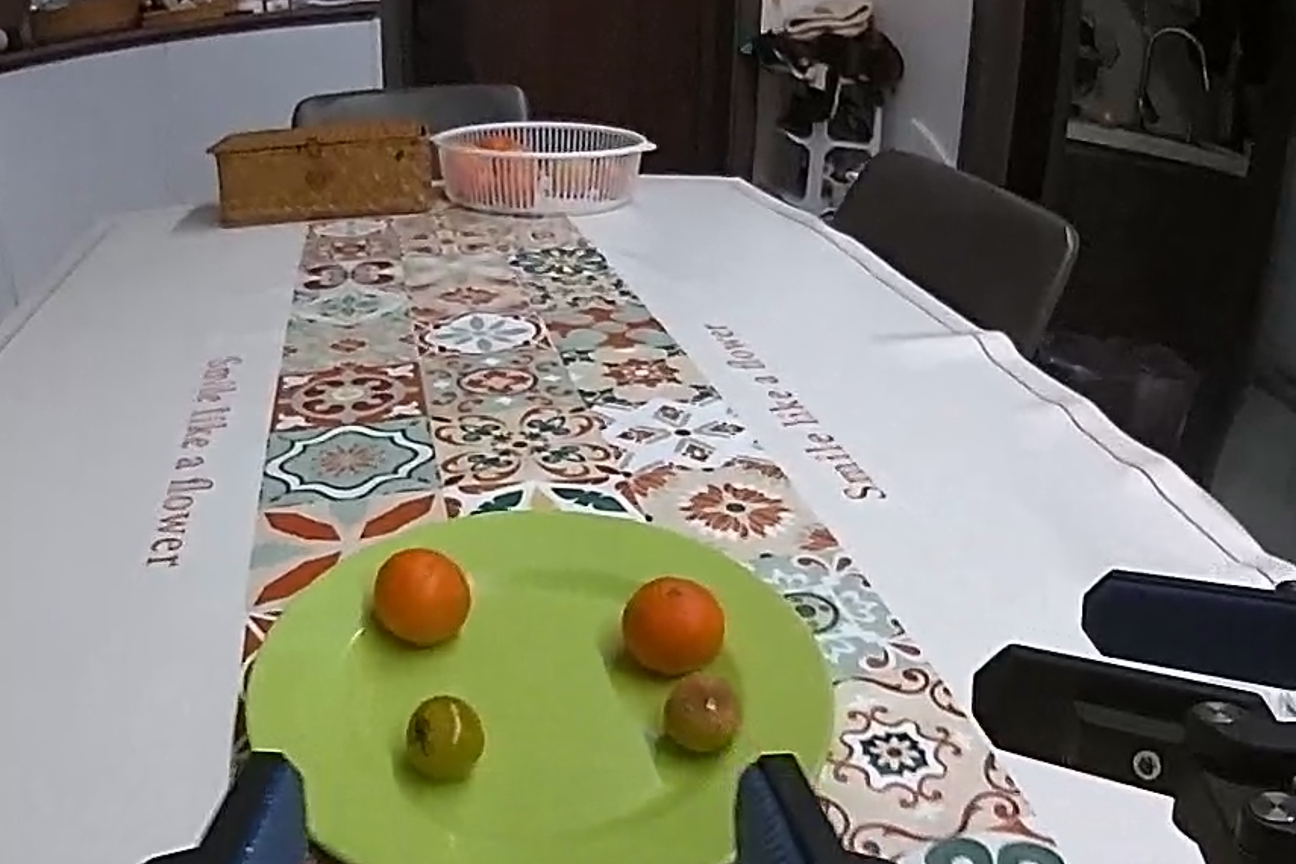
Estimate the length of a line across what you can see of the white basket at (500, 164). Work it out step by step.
Actual size ≈ 23.4 cm
Opposite edges: (439, 171), (638, 164)
Size in pixels = √((638 − 439)² + (171 − 164)²) = 199 px
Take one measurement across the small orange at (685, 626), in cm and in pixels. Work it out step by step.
Actual size ≈ 4.0 cm
Opposite edges: (622, 626), (725, 626)
Size in pixels = 725 − 622 = 103 px
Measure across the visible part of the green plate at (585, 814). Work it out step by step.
Actual size ≈ 21.4 cm
Opposite edges: (246, 713), (832, 713)
Size in pixels = 832 − 246 = 586 px
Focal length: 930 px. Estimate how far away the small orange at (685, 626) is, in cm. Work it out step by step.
Distance from the camera = focal length × actual size / size in pixels = 930 × 4.0 / 103 = 36.1 cm
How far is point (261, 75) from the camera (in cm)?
175.3
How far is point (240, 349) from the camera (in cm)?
68.2
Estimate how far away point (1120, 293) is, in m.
2.017
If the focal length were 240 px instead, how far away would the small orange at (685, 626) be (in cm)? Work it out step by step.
Distance from the camera = focal length × actual size / size in pixels = 240 × 4.0 / 103 = 9.3 cm
